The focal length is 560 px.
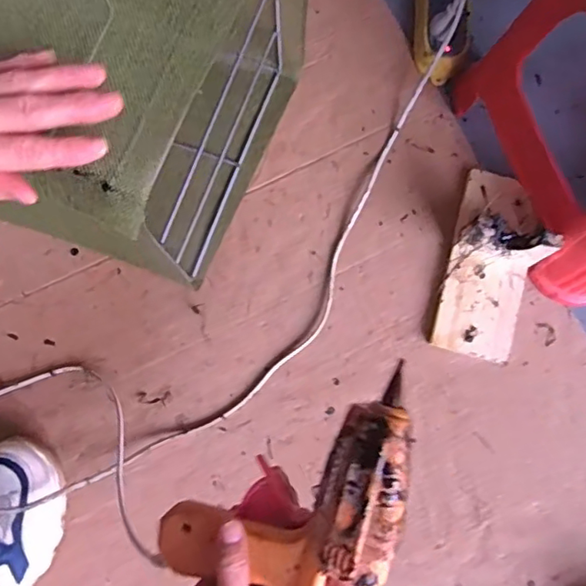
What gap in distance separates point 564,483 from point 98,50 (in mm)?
557

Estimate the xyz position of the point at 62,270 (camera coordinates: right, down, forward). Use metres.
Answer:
(-0.243, -0.024, 0.592)

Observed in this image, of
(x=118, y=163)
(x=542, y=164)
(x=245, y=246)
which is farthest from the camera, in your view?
(x=245, y=246)

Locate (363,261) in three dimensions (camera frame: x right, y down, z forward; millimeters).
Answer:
(75, -33, 602)

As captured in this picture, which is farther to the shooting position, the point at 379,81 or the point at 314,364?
the point at 379,81

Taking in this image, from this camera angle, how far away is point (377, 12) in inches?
26.17

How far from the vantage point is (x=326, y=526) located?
0.34 m

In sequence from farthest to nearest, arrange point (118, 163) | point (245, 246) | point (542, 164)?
point (245, 246) → point (542, 164) → point (118, 163)

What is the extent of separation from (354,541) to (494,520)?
0.28 m

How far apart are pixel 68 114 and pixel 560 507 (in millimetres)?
549

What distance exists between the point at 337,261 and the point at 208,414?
0.21m

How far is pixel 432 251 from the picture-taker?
60.6 centimetres

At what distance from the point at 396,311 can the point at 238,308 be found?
16.6cm

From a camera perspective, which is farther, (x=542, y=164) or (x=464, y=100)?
(x=464, y=100)

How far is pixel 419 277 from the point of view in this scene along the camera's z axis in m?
0.60

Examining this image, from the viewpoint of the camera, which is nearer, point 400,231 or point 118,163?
point 118,163

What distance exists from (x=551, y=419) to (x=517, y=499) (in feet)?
0.28

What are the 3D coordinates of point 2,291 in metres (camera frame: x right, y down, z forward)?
(-0.303, -0.001, 0.587)

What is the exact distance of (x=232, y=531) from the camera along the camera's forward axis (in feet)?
1.18

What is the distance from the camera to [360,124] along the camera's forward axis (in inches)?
24.91

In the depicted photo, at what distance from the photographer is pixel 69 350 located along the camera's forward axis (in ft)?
1.88

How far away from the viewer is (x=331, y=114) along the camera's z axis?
0.64 m

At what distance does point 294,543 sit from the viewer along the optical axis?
1.148 ft
